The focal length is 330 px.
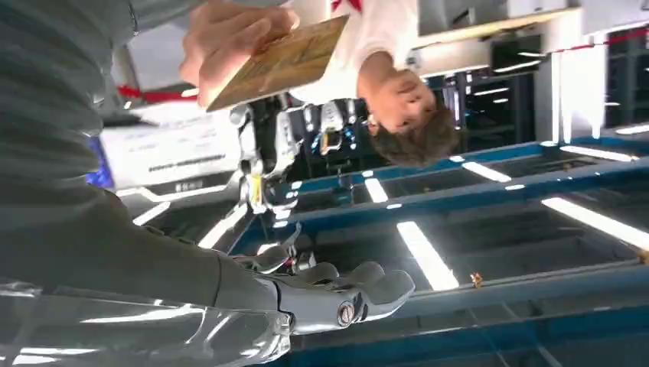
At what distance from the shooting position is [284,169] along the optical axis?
2088mm

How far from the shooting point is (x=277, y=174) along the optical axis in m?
2.147

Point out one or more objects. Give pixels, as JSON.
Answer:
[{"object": "card", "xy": [279, 62]}]
